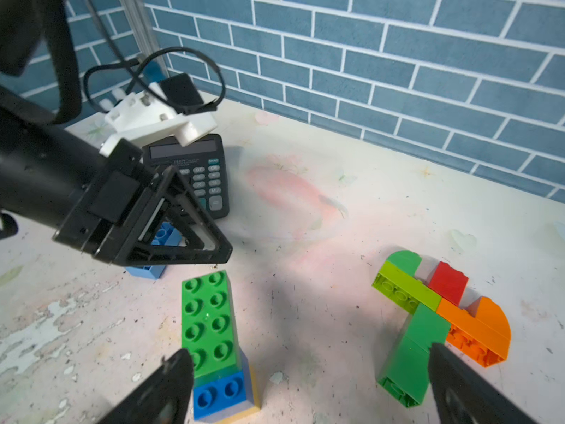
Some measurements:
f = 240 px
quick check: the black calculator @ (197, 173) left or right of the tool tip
left
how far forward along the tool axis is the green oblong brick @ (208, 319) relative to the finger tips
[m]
0.051 m
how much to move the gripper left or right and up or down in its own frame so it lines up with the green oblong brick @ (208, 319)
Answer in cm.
6.4 cm to the left and 3.8 cm down
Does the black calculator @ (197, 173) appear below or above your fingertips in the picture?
above
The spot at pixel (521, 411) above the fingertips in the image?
no
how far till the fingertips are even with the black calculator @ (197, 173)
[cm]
29.3 cm
